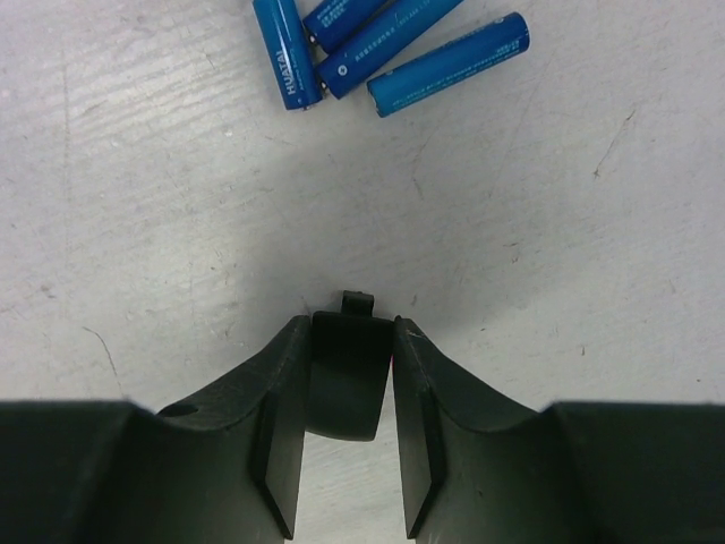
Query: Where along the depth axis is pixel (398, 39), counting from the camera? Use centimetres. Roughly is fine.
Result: 11 cm
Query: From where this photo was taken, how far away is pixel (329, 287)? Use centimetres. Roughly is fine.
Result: 15 cm
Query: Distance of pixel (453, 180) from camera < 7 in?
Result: yep
